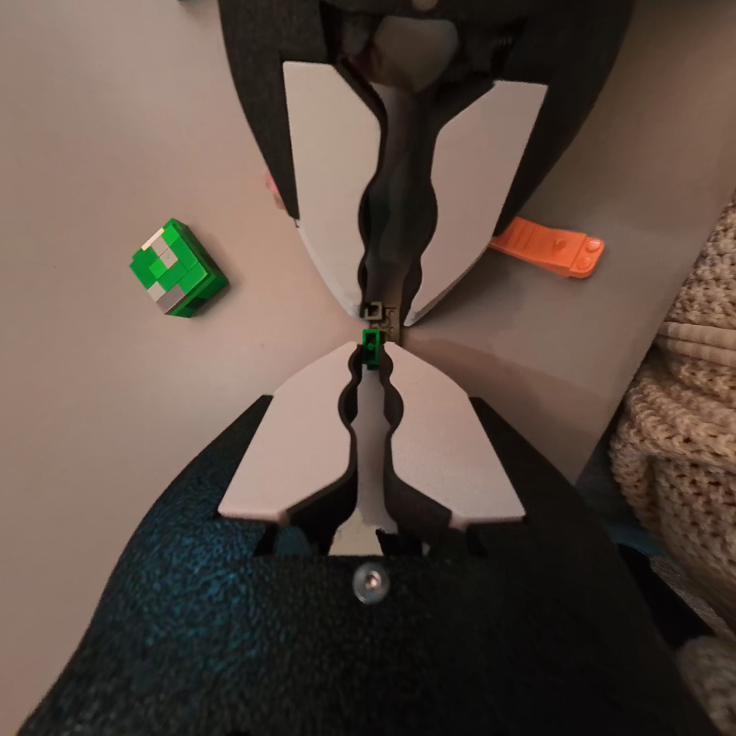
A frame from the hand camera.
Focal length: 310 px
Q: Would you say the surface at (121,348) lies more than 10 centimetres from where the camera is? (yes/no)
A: Yes
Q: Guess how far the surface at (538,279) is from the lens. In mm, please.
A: ~148 millimetres
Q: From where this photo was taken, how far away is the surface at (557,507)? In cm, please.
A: ~6.5 centimetres
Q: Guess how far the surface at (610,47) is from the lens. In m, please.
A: ~0.072 metres
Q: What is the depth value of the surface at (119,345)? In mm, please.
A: ~179 millimetres
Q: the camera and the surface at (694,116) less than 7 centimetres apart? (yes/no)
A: No
